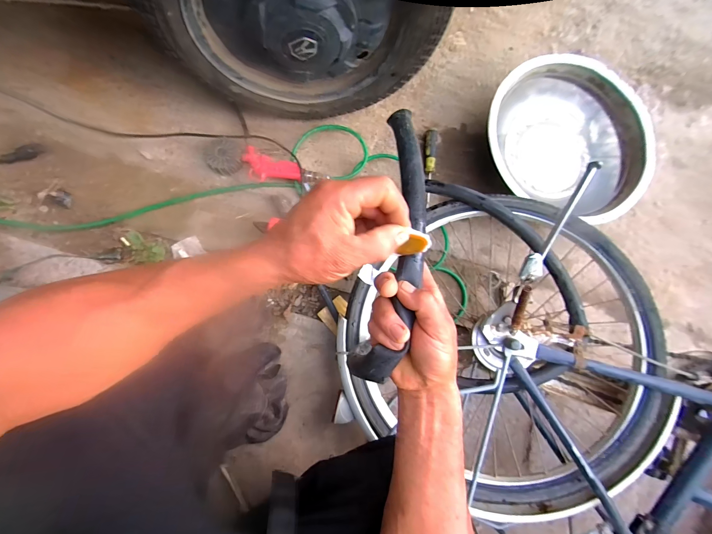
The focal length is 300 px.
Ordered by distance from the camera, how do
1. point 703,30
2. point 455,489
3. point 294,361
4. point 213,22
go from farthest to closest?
1. point 703,30
2. point 294,361
3. point 213,22
4. point 455,489

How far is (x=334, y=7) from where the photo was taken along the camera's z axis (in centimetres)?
41.5

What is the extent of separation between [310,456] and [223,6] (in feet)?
2.49

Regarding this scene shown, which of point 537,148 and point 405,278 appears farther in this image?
point 537,148

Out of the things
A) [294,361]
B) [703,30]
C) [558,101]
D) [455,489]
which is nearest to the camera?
[455,489]

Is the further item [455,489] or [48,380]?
[455,489]

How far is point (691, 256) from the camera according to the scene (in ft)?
2.46

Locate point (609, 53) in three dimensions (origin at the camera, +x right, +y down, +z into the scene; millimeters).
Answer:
(688, -581, 820)

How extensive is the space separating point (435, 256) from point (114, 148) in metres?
0.71

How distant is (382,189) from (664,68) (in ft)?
3.56

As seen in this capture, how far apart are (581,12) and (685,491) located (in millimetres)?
1114

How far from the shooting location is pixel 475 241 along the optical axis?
2.375 ft

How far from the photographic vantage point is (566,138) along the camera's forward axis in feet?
2.29

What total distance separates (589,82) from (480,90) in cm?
25.6

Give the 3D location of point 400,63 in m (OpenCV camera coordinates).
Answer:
(0.077, -0.353, 0.525)

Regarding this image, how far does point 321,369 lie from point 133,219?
49.7 centimetres

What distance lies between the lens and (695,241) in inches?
29.96

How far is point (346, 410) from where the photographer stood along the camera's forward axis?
1.865 feet

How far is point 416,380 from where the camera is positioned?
0.29 metres

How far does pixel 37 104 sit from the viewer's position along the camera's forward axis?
62.0cm

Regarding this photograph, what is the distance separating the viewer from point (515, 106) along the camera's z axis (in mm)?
713

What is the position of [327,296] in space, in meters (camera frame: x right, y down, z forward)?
(-0.061, 0.062, 0.638)

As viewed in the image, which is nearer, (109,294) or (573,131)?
(109,294)
